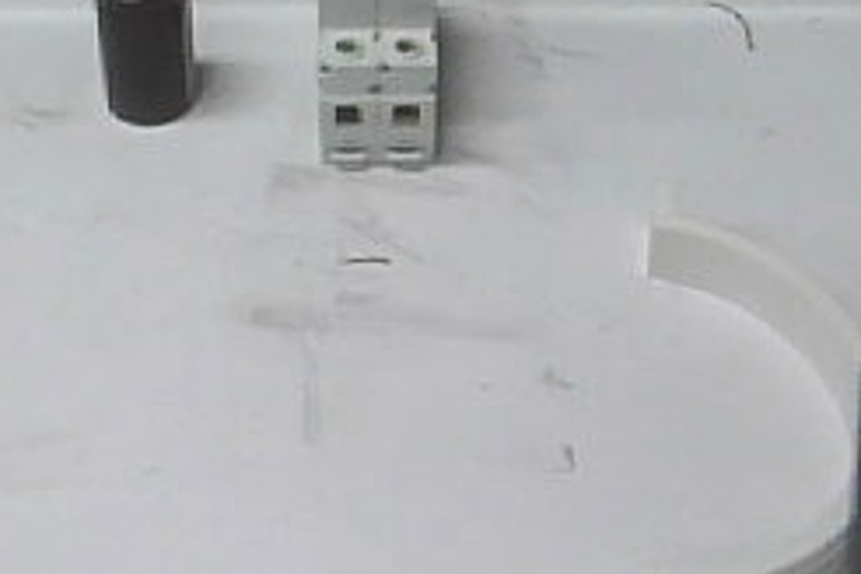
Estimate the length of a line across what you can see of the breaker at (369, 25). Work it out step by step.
Real span ≈ 3.4 cm
Opposite edges: (321, 27), (436, 24)
Apparent span = sqrt((436 - 321)^2 + (27 - 24)^2) = 115 px
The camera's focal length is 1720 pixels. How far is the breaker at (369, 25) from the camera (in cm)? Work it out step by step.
Depth = focal length * real span / apparent span = 1720 * 3.4 / 115 = 50.9 cm
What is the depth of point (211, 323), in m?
0.485
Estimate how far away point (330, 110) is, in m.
0.517
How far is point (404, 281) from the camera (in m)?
0.496
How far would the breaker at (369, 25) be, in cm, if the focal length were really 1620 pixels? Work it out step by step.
Depth = focal length * real span / apparent span = 1620 * 3.4 / 115 = 47.9 cm
